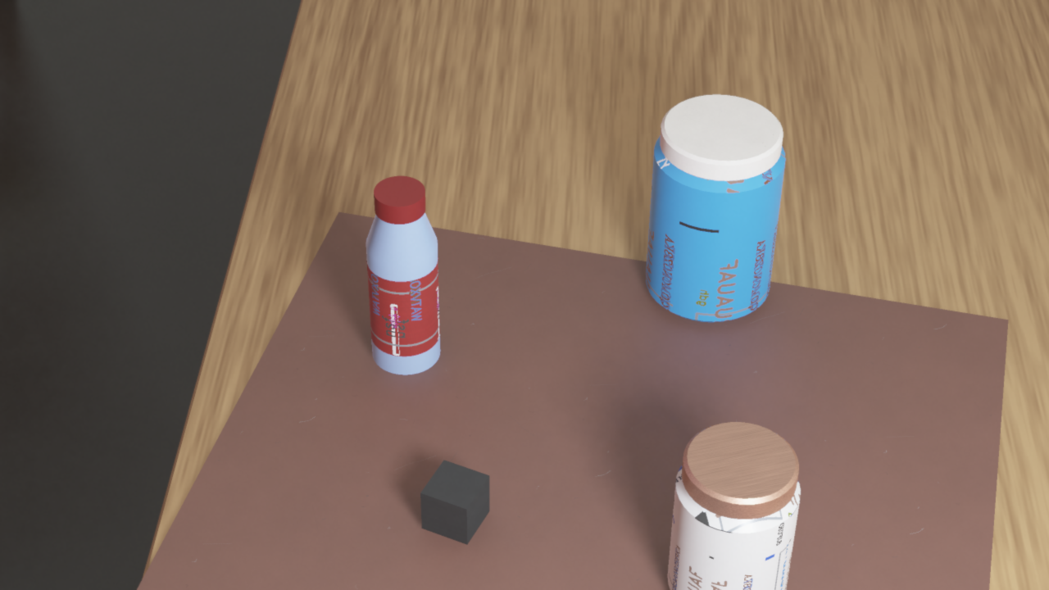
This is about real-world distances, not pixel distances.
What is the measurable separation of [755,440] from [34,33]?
6.053ft

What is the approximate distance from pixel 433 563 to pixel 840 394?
28.0cm

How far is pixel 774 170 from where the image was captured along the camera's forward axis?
1116 millimetres

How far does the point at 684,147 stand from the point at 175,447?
3.243ft

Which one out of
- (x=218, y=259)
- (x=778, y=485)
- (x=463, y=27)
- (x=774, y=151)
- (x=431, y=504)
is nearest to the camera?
(x=778, y=485)

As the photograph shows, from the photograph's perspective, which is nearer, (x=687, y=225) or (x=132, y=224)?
(x=687, y=225)

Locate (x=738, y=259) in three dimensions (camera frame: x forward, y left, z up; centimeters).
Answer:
(113.8, -13.2, 2.2)

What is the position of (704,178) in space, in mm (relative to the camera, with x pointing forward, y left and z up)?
(1102, -107, 70)

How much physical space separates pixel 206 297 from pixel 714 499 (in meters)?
1.290

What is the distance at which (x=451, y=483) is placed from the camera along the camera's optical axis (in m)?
1.025

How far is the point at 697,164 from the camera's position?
3.601ft

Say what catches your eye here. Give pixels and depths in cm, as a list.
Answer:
- block [455,501]: 101.4 cm
- bottle [403,279]: 108.6 cm

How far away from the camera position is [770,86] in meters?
1.386

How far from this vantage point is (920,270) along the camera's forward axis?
121.9 cm

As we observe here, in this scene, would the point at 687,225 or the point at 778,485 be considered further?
the point at 687,225

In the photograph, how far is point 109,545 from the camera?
1835mm

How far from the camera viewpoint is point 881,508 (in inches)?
41.45

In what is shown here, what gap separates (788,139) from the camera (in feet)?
4.373
